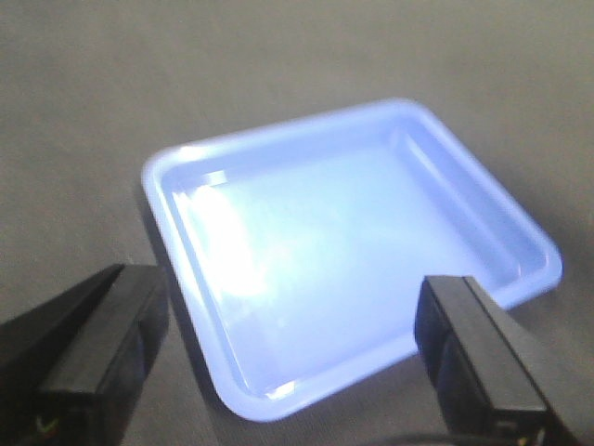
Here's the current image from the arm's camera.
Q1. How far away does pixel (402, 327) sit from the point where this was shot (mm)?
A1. About 394 millimeters.

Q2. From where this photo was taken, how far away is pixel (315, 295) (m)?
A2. About 0.400 meters.

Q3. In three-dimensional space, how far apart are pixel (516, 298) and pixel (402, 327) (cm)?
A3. About 10.5 centimeters.

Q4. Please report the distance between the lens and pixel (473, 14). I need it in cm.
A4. About 80.6 centimeters.

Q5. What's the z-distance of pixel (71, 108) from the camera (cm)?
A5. About 49.8 centimeters.

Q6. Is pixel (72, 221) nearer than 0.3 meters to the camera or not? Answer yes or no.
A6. No.

